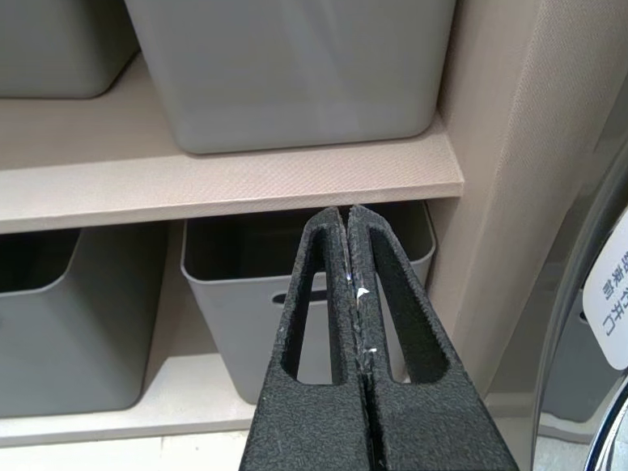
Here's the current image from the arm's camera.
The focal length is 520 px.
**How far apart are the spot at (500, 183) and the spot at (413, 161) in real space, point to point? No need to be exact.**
Approx. 0.10 meters

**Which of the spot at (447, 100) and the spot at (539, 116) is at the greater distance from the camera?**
The spot at (447, 100)

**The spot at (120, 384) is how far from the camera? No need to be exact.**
Approx. 0.69 meters

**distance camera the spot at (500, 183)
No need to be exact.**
Approx. 0.37 meters

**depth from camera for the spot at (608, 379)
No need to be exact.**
Approx. 0.25 meters

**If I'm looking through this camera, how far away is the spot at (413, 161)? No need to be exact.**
Approx. 0.45 meters

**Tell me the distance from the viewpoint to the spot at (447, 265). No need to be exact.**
Approx. 0.51 meters

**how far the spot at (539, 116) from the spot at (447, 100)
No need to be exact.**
Approx. 0.14 meters

